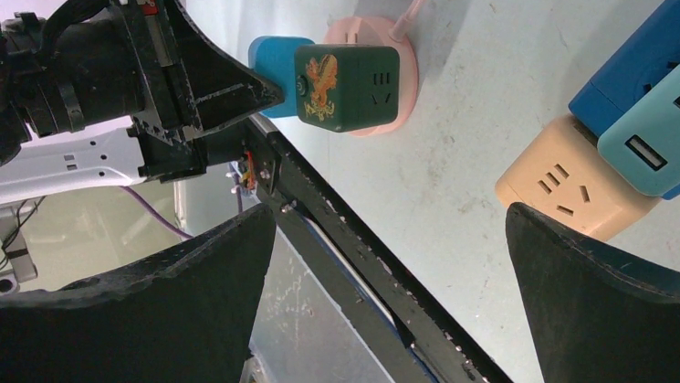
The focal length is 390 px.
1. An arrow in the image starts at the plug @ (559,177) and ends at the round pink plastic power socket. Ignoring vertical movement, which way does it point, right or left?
left
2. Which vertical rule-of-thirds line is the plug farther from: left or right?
left
